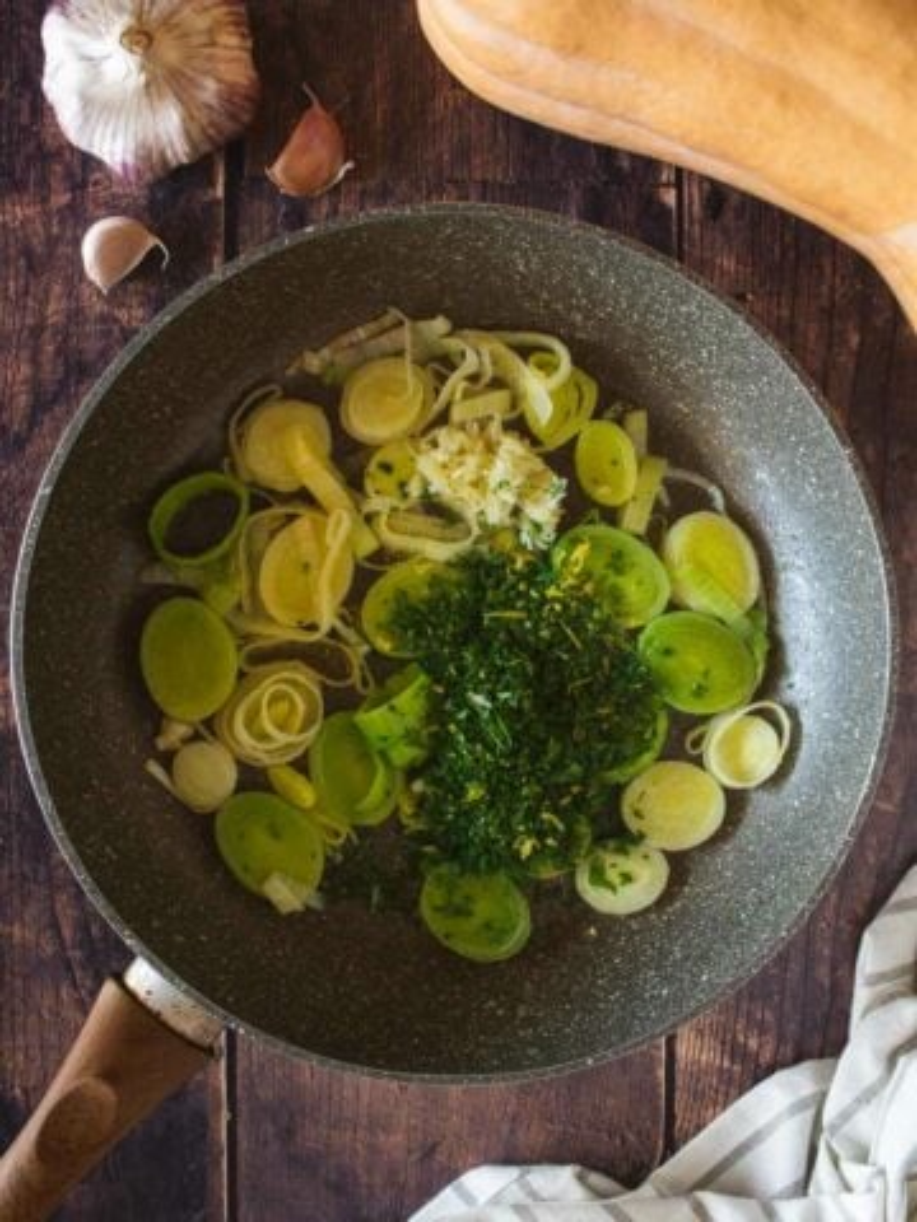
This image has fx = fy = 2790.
[request] How wide is the sliced leek ring seen at (306,568), for grasping purposes?
A) 17 mm
B) 27 mm
C) 43 mm
D) 69 mm
[reply] B
[request] Does the speckled grey pan interior seen at (388,955) stretch wider than 370 mm?
A) Yes
B) No
[reply] B
[request] Teleop here, how wide is the green leek slice seen at (187,660) so I can set the jaws?
A) 14 mm
B) 30 mm
[reply] B
[request] Quick one: is the garlic clove seen at (312,154) under 51 mm wide?
A) No
B) Yes
[reply] B
